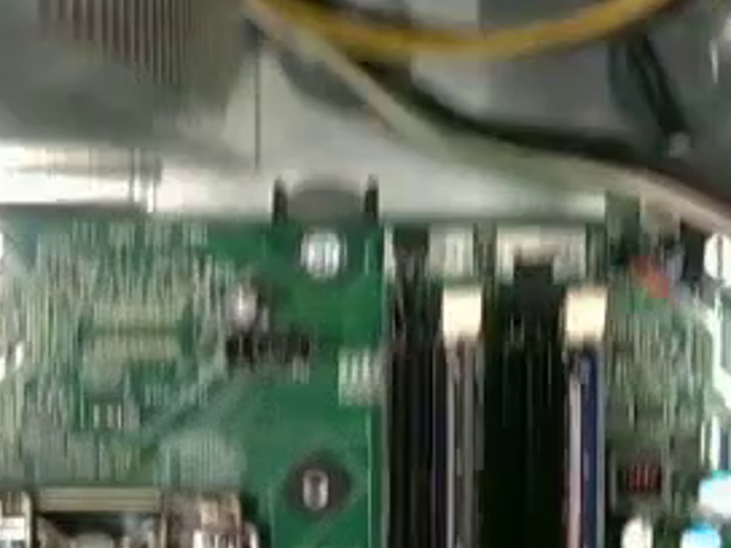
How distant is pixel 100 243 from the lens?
0.646 feet

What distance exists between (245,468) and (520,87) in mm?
89

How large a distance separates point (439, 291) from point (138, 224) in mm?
56

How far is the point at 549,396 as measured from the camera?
0.19 m

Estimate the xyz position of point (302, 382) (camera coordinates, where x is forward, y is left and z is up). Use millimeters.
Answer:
(198, 11, -20)

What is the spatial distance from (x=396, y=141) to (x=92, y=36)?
123 mm

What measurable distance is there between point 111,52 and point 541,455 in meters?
0.12

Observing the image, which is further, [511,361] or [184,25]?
[511,361]

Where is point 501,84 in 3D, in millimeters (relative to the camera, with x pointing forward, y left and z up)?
(204, -26, 37)

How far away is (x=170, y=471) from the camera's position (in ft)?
0.65

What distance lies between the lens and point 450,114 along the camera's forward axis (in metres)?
0.19

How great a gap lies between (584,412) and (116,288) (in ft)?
0.28

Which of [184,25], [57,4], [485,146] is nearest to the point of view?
[57,4]

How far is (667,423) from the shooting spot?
19.6 cm

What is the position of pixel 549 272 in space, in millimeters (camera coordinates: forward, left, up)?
(189, -33, 0)

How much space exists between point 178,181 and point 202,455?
51 millimetres

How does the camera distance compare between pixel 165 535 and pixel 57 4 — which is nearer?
pixel 57 4

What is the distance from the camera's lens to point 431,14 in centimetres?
20.4

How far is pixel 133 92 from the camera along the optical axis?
0.10 meters

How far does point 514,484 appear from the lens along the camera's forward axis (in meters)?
0.19

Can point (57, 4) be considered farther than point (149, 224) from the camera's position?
No

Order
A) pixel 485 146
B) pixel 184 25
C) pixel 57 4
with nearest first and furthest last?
pixel 57 4
pixel 184 25
pixel 485 146

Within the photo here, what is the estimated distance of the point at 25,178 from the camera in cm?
20.2
